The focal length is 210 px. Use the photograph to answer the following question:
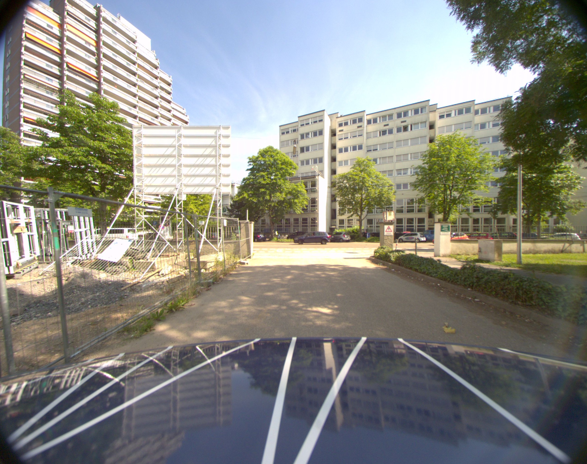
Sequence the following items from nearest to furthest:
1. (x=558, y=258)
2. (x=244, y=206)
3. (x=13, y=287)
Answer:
(x=13, y=287) < (x=558, y=258) < (x=244, y=206)

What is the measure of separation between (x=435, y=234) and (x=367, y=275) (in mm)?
6484

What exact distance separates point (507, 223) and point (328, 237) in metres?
37.3

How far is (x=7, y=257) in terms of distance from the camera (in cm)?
646

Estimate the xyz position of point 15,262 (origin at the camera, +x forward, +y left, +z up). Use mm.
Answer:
(7175, 9716, -984)

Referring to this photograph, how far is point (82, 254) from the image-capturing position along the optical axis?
9467mm

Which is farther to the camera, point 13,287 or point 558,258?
point 558,258

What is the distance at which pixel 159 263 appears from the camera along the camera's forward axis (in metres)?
8.29

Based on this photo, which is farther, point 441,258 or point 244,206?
point 244,206

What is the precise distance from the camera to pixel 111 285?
615 centimetres

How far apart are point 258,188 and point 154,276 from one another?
26537 millimetres

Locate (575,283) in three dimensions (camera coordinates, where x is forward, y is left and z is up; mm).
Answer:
(5726, -7803, -1364)

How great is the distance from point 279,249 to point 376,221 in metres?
29.2

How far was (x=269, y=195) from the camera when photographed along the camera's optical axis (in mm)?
27887

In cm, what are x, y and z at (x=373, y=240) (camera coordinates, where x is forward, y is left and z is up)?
(2962, -1129, -83)

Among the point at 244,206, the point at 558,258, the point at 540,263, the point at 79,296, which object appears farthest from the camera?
the point at 244,206

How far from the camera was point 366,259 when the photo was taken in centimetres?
1175

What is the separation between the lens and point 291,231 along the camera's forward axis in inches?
1605

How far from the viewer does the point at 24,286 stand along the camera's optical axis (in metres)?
6.37

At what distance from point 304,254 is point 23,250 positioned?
538 inches

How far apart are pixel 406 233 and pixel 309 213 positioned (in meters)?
17.5

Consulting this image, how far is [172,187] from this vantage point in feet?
34.5

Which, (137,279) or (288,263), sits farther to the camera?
(288,263)
